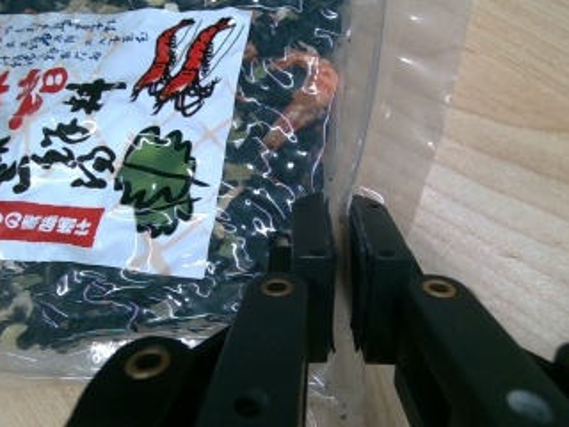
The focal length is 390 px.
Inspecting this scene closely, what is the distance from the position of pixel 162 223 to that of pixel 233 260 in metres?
0.023

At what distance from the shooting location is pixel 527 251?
0.352 feet

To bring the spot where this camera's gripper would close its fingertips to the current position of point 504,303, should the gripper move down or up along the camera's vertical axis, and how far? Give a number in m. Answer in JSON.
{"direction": "down", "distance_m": 0.018}

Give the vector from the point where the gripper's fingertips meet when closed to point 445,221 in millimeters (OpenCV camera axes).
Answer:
(35, -4, 3)

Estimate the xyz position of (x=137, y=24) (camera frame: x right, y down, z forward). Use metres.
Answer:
(-0.053, -0.069, 0.143)

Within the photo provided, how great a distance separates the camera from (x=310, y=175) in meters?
0.100

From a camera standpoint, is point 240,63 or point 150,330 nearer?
point 150,330

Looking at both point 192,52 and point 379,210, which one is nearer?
point 379,210

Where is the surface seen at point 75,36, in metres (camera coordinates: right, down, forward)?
(-0.078, -0.066, 0.146)

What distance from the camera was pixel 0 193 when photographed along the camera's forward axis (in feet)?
0.383

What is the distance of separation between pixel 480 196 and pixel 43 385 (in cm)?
13.1

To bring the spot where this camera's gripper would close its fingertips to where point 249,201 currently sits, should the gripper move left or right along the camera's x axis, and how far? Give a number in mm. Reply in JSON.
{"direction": "left", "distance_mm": 23}

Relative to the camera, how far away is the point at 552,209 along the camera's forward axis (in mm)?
110

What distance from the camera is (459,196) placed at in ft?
0.381

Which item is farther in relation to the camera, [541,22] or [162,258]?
[541,22]

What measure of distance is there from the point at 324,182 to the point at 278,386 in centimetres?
6.3

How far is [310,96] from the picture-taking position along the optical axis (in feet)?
0.356

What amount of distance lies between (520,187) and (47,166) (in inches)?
5.42

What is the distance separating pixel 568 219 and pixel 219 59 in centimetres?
11.9

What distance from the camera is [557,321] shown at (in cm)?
10.0

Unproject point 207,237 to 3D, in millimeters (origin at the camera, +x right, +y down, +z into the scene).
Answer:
(-19, 6, 97)

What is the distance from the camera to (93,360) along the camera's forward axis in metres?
0.096

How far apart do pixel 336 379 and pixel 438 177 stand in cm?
6.8

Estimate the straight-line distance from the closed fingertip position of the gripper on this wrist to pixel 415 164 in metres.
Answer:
0.037

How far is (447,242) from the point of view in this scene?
0.112m
